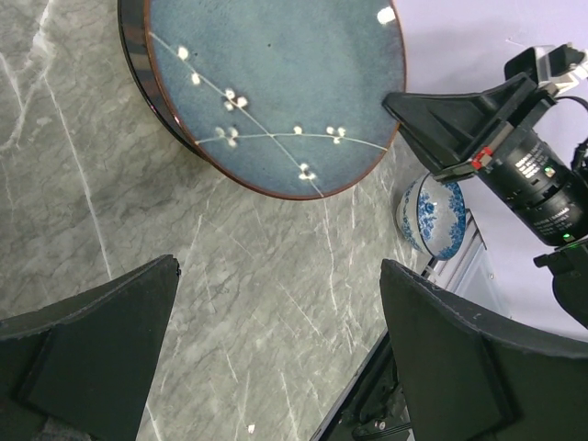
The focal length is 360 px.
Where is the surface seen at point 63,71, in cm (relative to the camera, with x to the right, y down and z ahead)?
(-16.9, -11.2, 26.2)

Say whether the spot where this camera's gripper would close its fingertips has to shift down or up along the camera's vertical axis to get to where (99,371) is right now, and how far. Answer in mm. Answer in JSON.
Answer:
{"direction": "down", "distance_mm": 20}

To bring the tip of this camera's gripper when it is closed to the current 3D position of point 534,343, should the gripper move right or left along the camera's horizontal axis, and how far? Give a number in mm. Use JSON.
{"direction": "right", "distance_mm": 51}

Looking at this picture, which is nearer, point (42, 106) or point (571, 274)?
point (42, 106)

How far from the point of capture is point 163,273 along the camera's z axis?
0.132 meters

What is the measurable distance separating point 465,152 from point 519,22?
248 mm

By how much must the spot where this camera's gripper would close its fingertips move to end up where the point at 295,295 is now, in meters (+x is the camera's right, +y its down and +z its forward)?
(0.009, 0.059, 0.234)

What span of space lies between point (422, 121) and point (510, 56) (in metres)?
0.245

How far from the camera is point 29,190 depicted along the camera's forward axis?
24.6cm

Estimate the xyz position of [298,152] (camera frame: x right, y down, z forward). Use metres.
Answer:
(0.004, -0.055, 0.281)

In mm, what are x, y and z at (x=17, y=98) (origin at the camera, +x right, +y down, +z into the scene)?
(-189, -85, 245)

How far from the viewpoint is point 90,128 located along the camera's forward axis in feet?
0.889

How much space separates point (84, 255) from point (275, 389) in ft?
0.723

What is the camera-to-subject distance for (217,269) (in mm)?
330

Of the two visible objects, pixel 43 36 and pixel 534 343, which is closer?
pixel 534 343

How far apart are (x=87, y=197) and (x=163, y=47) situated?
125 mm

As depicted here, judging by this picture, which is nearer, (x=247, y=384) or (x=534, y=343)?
(x=534, y=343)

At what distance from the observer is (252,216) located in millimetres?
355

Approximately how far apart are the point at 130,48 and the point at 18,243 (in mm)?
157

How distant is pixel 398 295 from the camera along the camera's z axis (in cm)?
12.2

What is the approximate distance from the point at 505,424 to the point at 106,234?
0.279 metres

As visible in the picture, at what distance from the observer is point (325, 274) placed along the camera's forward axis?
0.411 meters

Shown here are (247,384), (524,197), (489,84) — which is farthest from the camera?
(489,84)

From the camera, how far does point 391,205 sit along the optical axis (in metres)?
0.491

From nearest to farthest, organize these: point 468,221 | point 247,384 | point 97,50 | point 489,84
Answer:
1. point 97,50
2. point 247,384
3. point 489,84
4. point 468,221

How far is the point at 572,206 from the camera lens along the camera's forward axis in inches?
11.80

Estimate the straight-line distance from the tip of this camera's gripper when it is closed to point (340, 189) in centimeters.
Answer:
14.9
